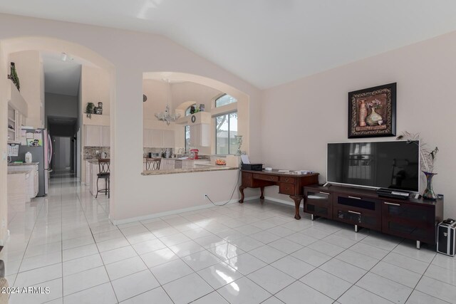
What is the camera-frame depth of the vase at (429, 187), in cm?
267.2
